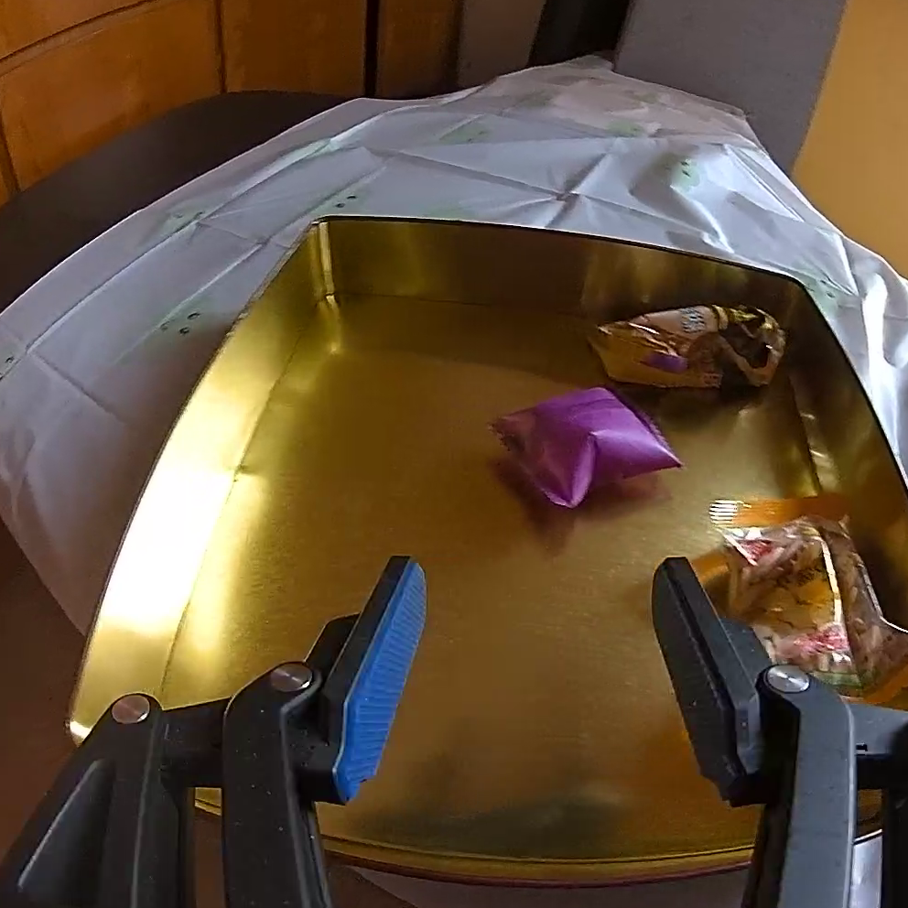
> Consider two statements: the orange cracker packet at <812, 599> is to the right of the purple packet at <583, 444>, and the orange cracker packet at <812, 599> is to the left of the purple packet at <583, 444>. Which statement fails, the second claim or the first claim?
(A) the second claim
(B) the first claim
A
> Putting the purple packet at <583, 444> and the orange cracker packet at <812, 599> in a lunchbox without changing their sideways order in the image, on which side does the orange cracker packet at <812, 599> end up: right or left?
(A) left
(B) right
B
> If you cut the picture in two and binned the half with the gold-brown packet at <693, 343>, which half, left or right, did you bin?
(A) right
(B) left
A
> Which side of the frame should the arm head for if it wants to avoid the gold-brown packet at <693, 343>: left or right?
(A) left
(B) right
A
